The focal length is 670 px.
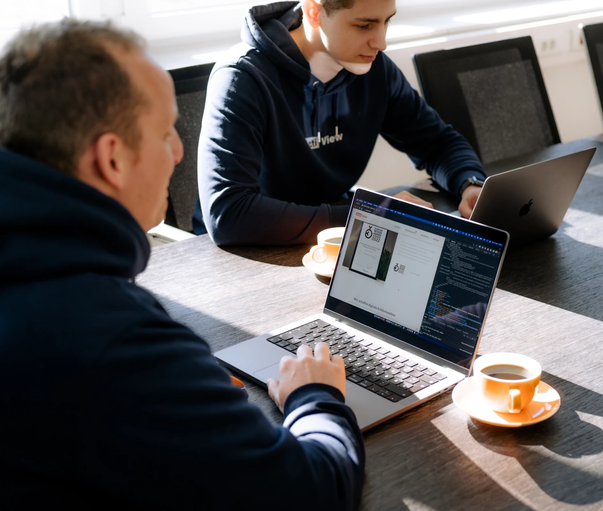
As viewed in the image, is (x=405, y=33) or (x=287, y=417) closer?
(x=287, y=417)

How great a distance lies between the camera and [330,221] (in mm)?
1431

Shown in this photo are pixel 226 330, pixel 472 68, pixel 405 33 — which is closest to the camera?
pixel 226 330

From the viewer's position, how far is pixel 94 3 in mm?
2318

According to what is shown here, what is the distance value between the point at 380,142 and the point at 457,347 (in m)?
2.21

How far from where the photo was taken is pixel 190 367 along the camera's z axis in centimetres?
61

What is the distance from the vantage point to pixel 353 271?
1.07 metres

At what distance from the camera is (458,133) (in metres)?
1.94

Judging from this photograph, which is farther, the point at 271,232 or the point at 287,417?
the point at 271,232

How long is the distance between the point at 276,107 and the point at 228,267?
0.53 meters

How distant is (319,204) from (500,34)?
166 centimetres

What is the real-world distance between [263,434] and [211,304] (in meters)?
0.54

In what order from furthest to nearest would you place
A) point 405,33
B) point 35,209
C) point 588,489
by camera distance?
point 405,33
point 588,489
point 35,209

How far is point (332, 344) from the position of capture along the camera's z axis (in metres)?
1.01

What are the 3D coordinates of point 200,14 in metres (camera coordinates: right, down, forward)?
(-0.39, -0.93, 2.57)

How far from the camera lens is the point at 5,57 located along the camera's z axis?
0.60 meters

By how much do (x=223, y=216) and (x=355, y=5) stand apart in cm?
63

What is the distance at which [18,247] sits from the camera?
56 centimetres

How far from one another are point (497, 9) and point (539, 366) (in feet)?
10.00

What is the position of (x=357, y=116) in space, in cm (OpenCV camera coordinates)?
(16, -39, 188)

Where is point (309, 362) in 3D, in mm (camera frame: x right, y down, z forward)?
(10, 138, 858)

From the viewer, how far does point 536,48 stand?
10.6 ft

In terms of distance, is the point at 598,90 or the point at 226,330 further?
the point at 598,90
